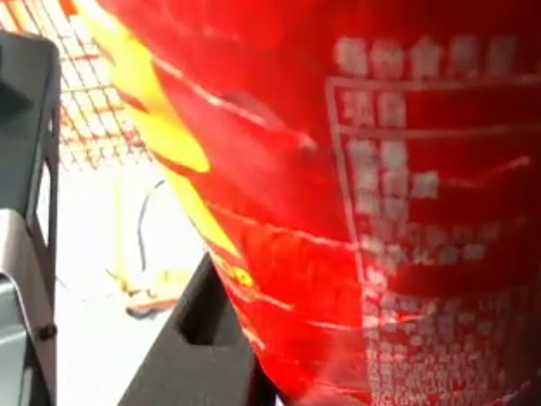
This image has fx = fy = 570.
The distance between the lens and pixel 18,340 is 0.362 m.
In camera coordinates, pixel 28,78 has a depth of 0.501 m.
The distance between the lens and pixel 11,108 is 0.477 m.
